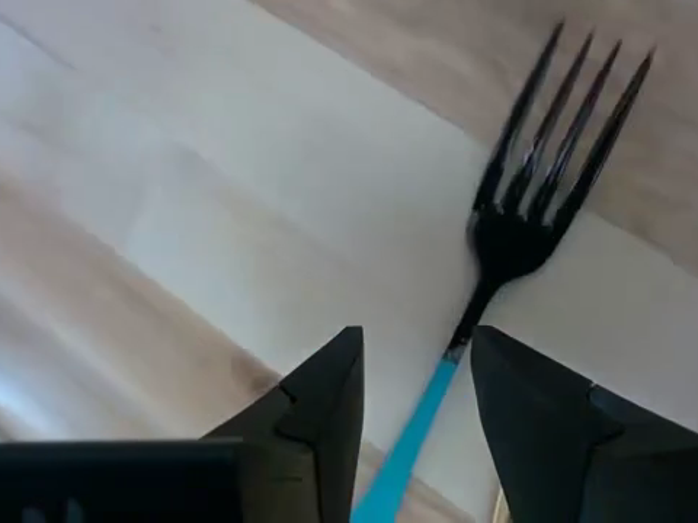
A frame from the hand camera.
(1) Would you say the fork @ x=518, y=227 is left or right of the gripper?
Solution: Right.
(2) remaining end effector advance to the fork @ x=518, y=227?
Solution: Approximately 1.5 centimeters.
